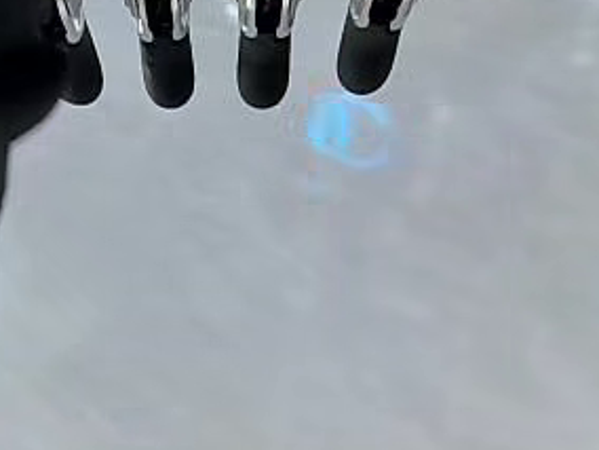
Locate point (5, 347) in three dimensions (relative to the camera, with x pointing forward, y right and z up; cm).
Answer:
(44.0, -20.6, -8.5)

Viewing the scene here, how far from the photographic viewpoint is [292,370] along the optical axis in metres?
0.389

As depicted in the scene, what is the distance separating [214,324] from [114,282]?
0.234ft

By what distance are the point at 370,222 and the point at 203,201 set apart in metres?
0.097

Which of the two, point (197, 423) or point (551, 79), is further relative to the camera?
point (197, 423)

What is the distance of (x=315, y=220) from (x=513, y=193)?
0.328 feet

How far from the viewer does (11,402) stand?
0.445 meters

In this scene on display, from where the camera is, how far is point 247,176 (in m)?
0.381

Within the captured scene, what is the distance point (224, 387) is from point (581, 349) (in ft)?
0.637

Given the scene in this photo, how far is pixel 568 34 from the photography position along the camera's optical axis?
336 millimetres

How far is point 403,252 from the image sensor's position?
36.6 cm

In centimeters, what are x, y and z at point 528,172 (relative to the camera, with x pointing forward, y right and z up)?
(34.6, 10.9, 2.5)

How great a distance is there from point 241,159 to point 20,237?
0.165m

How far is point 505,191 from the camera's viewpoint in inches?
13.77

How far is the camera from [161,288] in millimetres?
404

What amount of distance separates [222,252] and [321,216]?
0.207ft

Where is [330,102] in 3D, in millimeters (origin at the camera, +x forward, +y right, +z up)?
(366, 15, 65)

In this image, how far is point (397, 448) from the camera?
37.8 cm

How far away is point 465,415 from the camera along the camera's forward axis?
367 millimetres
